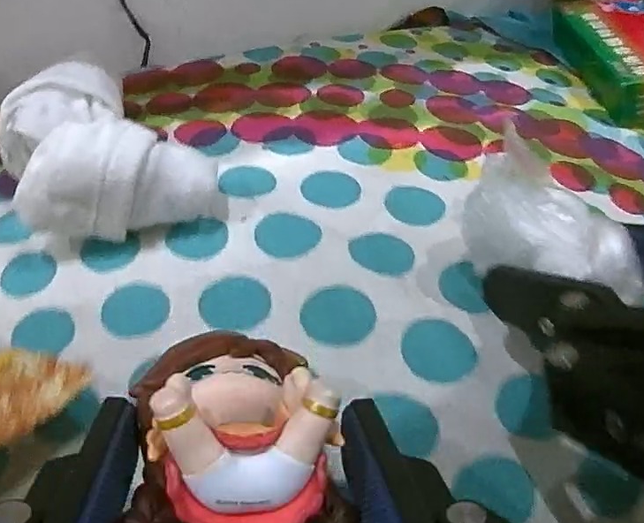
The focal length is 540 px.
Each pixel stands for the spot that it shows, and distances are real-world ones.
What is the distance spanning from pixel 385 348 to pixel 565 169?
13.9 centimetres

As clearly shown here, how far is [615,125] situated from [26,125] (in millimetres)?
303

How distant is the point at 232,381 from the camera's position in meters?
0.10

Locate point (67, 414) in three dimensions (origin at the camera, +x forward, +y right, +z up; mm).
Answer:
(150, -77, -48)

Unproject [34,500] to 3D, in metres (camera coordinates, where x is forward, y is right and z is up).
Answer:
(0.074, -0.046, -0.040)

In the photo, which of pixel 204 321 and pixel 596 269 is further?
pixel 204 321

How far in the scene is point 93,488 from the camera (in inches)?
3.06

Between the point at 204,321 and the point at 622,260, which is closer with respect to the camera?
the point at 622,260

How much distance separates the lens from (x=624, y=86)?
0.25 m

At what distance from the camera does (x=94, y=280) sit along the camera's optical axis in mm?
188

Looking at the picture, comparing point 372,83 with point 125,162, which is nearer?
point 125,162

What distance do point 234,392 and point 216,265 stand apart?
0.321 feet

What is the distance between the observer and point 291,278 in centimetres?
19.1

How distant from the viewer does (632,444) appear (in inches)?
3.57

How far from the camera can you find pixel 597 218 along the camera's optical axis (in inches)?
6.63

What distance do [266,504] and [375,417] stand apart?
0.104ft

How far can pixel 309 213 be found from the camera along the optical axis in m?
0.21

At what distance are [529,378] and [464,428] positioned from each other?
0.03m

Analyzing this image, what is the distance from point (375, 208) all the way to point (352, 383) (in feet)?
0.27

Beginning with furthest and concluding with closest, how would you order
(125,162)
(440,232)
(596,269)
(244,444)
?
(440,232), (125,162), (596,269), (244,444)

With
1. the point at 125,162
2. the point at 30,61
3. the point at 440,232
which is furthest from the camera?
the point at 30,61

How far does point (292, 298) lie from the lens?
7.28 inches

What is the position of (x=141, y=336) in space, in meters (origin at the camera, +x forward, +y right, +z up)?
(0.172, -0.059, -0.025)
